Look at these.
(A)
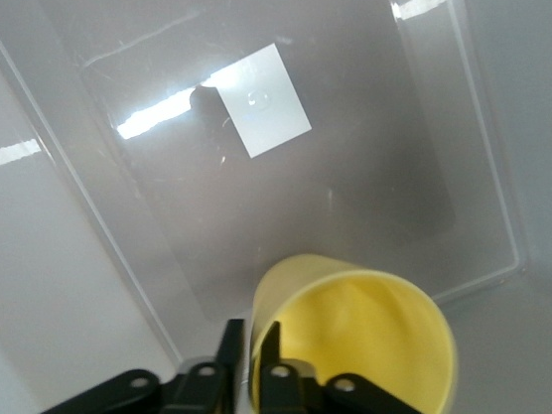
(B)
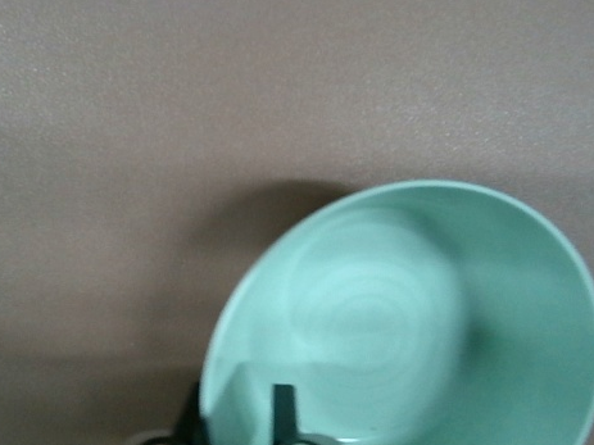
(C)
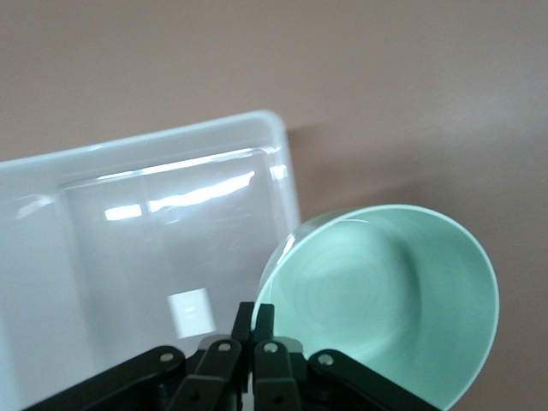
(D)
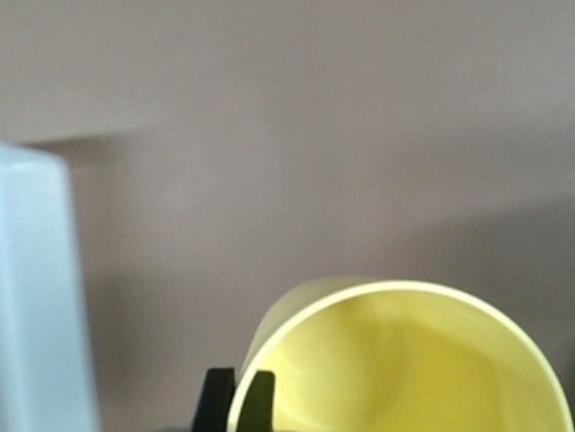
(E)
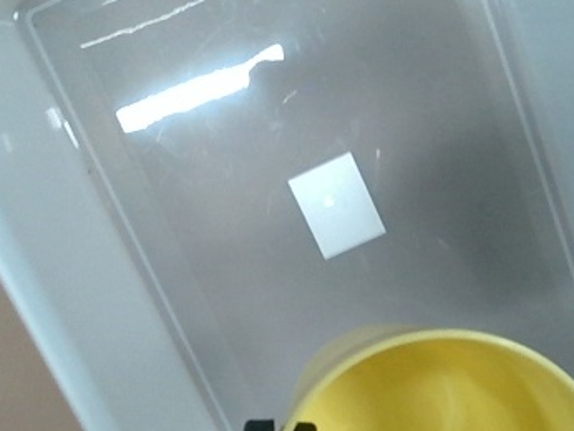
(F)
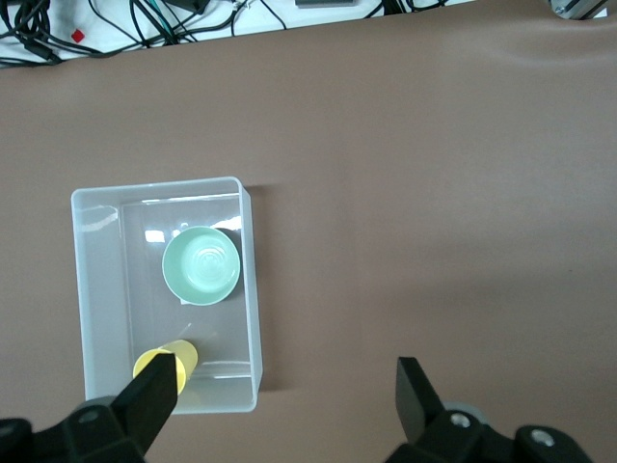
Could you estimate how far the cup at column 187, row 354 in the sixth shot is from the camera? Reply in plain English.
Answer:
I'd estimate 0.560 m.
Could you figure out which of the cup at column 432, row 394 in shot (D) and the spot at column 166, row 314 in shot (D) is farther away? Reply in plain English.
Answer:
It's the spot at column 166, row 314 in shot (D).
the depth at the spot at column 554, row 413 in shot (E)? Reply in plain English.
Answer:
That's 0.163 m.
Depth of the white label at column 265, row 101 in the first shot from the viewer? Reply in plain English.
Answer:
It's roughly 0.195 m from the lens.
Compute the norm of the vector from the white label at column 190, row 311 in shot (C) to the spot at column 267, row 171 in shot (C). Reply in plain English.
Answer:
The distance is about 0.159 m.
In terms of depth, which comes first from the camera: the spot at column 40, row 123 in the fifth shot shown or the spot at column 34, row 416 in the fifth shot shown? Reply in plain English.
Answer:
The spot at column 40, row 123 in the fifth shot shown is closer to the camera.
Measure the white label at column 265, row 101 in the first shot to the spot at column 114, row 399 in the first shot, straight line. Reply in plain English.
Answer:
It comes to 0.145 m.
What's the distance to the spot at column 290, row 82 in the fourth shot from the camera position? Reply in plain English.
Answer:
Maybe 0.356 m.
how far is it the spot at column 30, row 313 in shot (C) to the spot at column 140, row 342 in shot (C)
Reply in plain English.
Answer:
Straight line: 0.105 m.
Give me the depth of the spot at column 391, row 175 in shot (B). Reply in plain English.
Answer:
Roughly 0.177 m.
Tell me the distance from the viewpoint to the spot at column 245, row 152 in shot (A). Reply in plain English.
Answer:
Approximately 0.201 m.
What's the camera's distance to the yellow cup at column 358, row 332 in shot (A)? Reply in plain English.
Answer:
Looks like 0.201 m.
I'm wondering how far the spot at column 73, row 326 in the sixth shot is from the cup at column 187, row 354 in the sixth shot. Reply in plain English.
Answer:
0.217 m
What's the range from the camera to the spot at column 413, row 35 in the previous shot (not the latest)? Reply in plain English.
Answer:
Close to 0.309 m.
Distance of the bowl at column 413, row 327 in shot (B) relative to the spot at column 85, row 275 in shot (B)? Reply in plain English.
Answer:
~0.116 m
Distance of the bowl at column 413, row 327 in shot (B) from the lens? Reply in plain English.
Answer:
It's about 0.181 m away.
